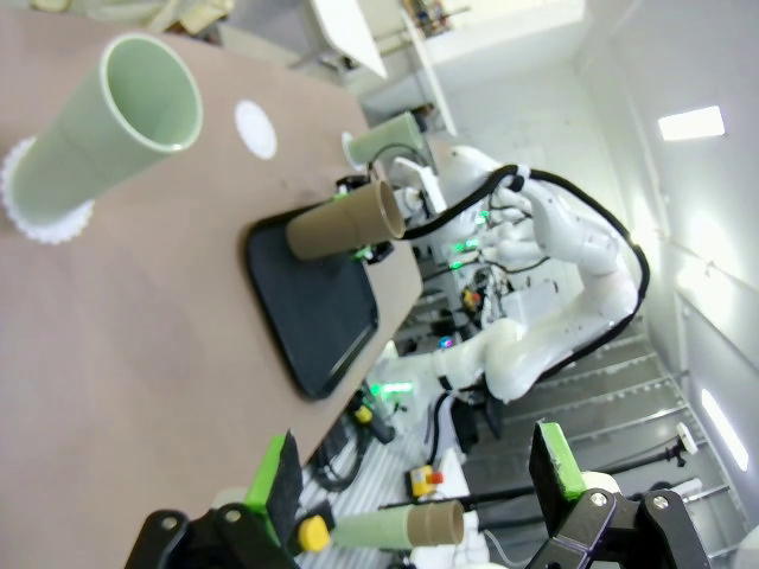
A cursor meant for the mint cup near <103, 139> was placed on the brown cup near <357, 219> by mistake. Which direction, as seen in this photo, corrects it: right or left? Return JSON.
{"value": "left"}

Which fits the blank to make this false, closer to or farther from: 'the mint cup near <103, 139> is ___ the camera than the brown cup near <357, 219>'? Return JSON.
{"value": "farther from"}

In a depth visualization where nearer surfaces are drawn brighter, which would appear brighter, the mint cup near <103, 139> or the brown cup near <357, 219>? Return JSON.
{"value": "the mint cup"}

